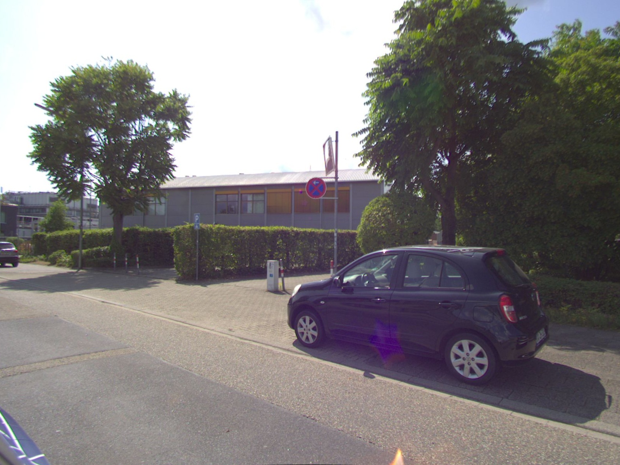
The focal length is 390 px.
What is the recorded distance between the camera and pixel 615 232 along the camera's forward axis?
8.70 m

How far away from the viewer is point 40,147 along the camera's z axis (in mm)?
20749

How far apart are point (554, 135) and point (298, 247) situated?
12.6 m

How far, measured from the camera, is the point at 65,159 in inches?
790

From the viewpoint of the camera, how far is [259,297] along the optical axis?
38.3 ft

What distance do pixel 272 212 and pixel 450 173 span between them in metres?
25.7

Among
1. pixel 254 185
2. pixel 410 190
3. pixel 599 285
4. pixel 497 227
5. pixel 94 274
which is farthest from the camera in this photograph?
pixel 254 185

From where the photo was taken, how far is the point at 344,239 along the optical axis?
23.3 m

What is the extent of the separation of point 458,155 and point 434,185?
1864 mm

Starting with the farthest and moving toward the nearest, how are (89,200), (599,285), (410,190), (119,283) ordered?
1. (89,200)
2. (119,283)
3. (410,190)
4. (599,285)

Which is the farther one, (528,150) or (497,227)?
(497,227)

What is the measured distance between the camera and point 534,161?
342 inches

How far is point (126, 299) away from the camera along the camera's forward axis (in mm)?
12145

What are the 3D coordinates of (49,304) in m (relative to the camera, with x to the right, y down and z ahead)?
(-7.44, 2.00, 11.07)

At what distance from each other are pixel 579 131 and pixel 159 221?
3776 cm

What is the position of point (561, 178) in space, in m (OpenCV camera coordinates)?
(6.01, -1.25, 9.21)

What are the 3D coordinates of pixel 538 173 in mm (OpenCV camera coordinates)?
(5884, -1470, 9906)

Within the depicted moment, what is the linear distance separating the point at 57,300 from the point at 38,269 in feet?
62.2

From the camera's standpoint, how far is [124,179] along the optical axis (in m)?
22.2

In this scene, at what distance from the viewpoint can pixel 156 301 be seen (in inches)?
461

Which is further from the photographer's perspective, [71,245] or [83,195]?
[71,245]

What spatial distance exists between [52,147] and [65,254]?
455 inches

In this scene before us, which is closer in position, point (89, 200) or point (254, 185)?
point (89, 200)
